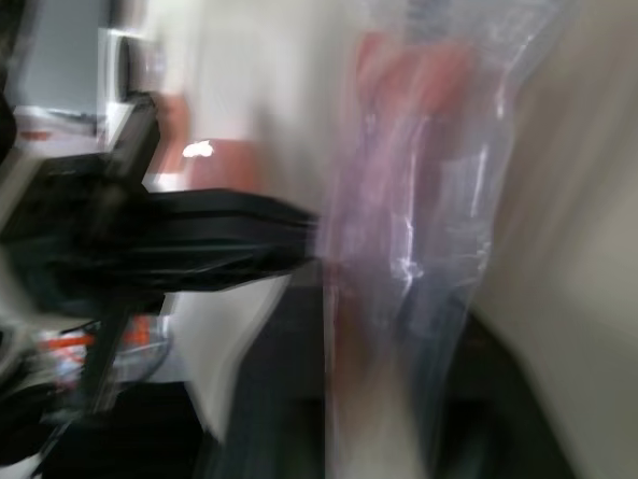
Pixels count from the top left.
Distance of the spot at pixel (589,48) from the lens (cm)? No need to be exact.
~6 cm
Judge whether the spot at pixel (14,236) lies more than 21 cm away from the camera.
no
Give me the direct distance from the spot at pixel (271,148) to the spot at pixel (14,236). [cm] No need to be exact.
~9 cm
Given the spot at pixel (225,150) and the spot at pixel (146,123), return the one closer to the camera.
the spot at pixel (146,123)
Give me the range from the camera to the spot at pixel (271,148). [cm] No need to be exact.
~17 cm
What depth would a depth sensor at the camera report for the spot at pixel (475,247) (cm)? No need to be exact.
~7 cm
Say the depth of the spot at pixel (44,191). [cm] No need to be exact.
~12 cm
